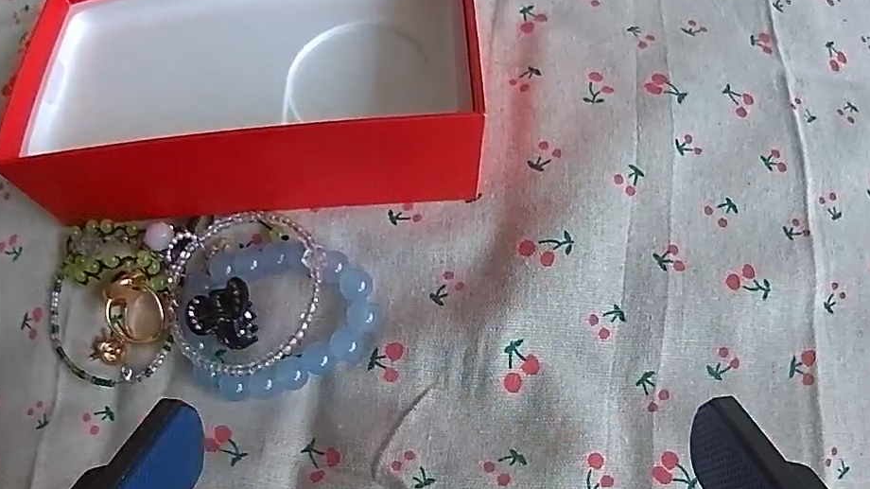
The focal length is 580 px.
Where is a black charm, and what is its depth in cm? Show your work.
Position in the image: (224, 316)
Edge pixels: (208, 289), (238, 349)
Size in the image = √((238 - 208)² + (349 - 289)²) = 67 px
Physical size ≈ 2.4 cm
Distance = focal length × physical size / size in the image = 580 × 2.4 / 67 = 20.8 cm
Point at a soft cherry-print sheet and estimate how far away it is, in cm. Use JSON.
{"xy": [659, 70], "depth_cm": 23.3}
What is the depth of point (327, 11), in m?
0.209
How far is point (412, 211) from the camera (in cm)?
21.8
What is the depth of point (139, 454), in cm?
8.3
